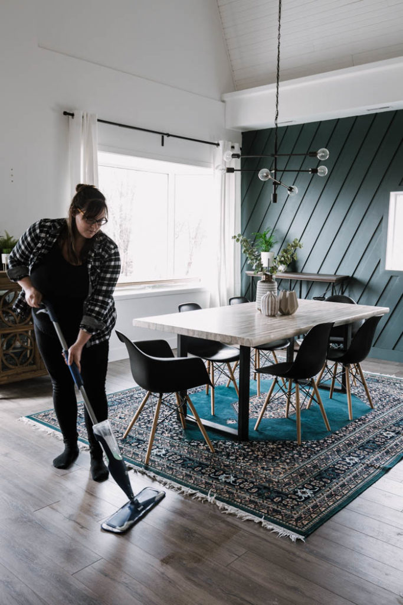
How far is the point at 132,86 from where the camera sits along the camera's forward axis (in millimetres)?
5625

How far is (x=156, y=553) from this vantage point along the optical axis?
2.18 m

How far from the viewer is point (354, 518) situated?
2506 mm

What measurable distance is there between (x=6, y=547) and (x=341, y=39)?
5755 millimetres

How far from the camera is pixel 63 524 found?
2400 mm

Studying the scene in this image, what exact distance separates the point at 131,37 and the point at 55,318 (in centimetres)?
413

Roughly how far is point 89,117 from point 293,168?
267 cm

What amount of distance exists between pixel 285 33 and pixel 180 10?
4.04 ft

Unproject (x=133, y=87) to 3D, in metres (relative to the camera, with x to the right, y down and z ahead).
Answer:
(-0.73, -2.28, 5.63)

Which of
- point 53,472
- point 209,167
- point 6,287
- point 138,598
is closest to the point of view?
point 138,598

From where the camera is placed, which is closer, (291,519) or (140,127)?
(291,519)

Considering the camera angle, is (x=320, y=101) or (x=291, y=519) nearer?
(x=291, y=519)

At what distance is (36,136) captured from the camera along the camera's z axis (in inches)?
191

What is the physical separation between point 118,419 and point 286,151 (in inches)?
169

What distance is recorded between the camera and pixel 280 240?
676 cm

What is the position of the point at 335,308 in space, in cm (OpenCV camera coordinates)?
(113, 5, 447)

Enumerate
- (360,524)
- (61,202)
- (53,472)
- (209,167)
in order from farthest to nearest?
(209,167), (61,202), (53,472), (360,524)

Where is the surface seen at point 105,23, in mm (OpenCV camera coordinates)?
(-964, -2793, 5312)

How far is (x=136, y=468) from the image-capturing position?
9.76 feet

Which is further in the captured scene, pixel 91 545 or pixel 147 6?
pixel 147 6

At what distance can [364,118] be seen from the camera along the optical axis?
588cm

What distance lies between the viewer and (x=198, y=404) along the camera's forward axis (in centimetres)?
419

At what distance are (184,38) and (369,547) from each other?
18.9ft
